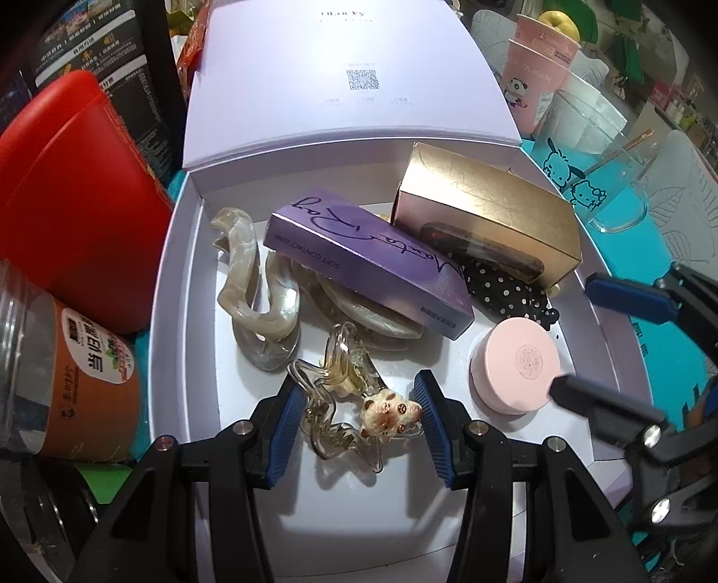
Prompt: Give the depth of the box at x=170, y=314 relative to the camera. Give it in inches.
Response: ~3.8 inches

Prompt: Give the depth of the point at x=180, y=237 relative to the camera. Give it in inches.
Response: ~4.4 inches

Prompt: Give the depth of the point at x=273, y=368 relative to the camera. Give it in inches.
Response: ~5.1 inches

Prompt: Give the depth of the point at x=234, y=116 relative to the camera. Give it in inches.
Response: ~4.7 inches

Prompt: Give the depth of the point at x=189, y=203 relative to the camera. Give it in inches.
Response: ~4.8 inches

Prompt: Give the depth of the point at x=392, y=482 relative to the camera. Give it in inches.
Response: ~4.4 inches

